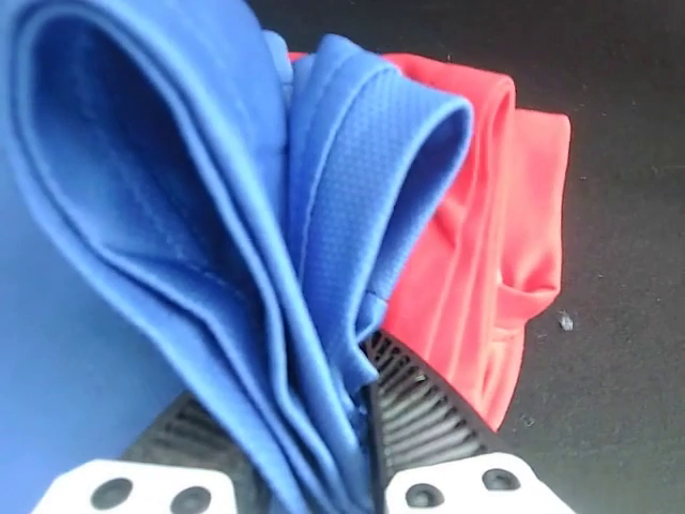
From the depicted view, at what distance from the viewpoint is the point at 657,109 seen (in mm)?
276

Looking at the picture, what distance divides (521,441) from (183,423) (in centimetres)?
20.4

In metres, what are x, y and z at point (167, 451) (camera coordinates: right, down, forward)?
(-0.029, 0.034, 0.083)

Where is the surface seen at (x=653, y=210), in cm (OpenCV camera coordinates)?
(17.6, -2.2, 27.2)

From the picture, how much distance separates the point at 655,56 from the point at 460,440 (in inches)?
11.35

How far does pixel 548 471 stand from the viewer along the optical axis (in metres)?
0.247

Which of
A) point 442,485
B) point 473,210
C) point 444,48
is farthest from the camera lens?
point 444,48

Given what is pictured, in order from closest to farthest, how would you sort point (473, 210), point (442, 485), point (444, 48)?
1. point (442, 485)
2. point (473, 210)
3. point (444, 48)

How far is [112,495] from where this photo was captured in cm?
7.4

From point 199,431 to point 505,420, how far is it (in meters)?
0.193

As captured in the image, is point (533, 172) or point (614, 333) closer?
point (533, 172)

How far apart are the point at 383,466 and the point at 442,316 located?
6.1cm

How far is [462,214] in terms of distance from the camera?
14.6 cm

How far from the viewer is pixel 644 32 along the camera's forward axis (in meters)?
0.275

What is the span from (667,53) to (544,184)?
0.635ft

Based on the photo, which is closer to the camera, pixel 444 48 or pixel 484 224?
pixel 484 224

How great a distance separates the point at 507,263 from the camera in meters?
0.160

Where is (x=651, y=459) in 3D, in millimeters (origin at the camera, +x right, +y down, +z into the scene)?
(173, 116, 268)

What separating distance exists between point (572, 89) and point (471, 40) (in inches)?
2.48

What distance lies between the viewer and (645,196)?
0.271 meters

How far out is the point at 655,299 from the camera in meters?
0.271

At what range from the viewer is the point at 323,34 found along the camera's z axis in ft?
0.711

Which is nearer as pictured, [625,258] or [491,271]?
[491,271]
